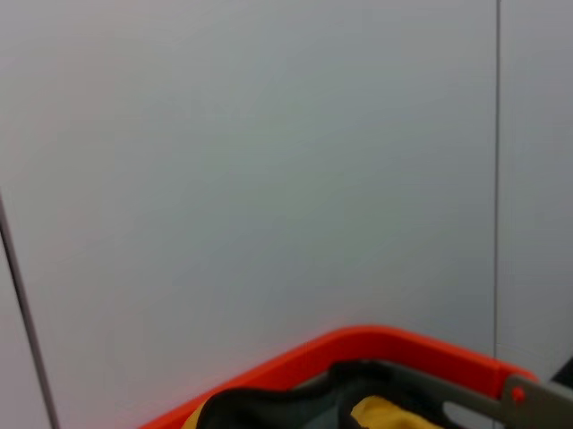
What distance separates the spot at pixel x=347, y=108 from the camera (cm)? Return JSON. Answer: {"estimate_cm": 40.5}
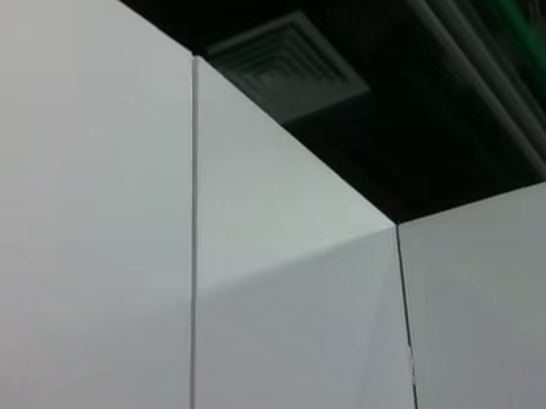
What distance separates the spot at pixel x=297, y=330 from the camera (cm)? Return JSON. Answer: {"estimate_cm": 98.3}
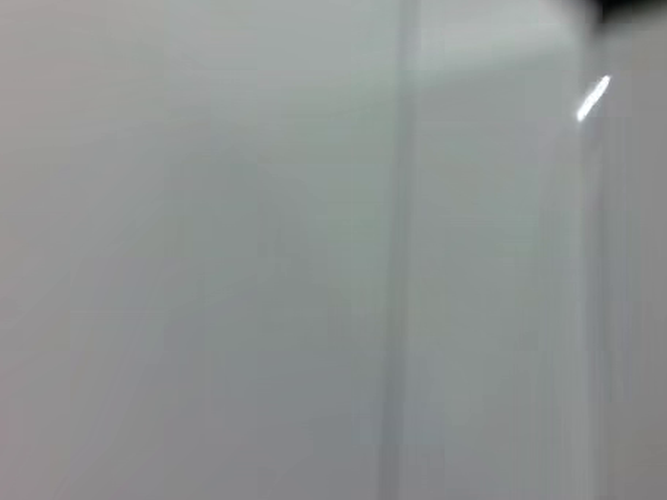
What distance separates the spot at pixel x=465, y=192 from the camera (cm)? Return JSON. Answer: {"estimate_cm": 83.8}
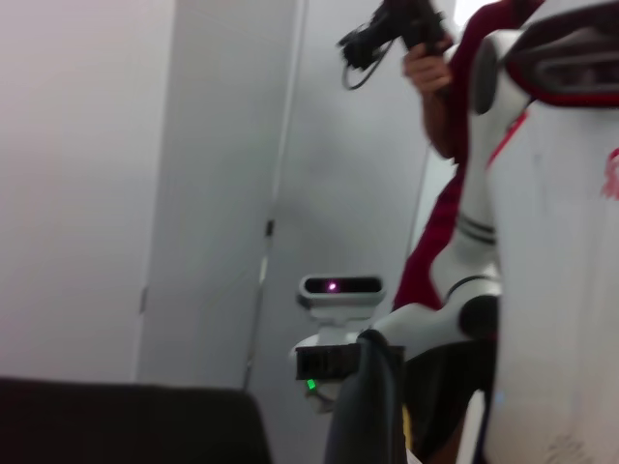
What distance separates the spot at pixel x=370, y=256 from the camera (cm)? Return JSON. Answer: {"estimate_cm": 130.8}
